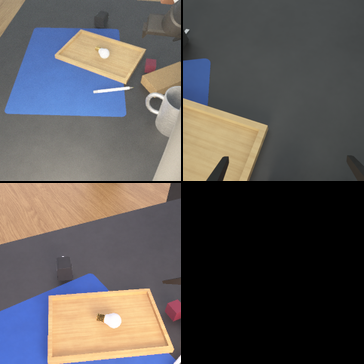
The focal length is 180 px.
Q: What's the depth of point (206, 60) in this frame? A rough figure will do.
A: 11 inches
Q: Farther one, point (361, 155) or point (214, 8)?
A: point (214, 8)
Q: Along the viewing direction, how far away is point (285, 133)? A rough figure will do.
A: 9 inches
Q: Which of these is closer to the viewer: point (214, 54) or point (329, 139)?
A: point (329, 139)
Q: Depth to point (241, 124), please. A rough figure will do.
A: 9 inches
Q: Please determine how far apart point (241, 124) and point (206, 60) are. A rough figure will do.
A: 5 inches
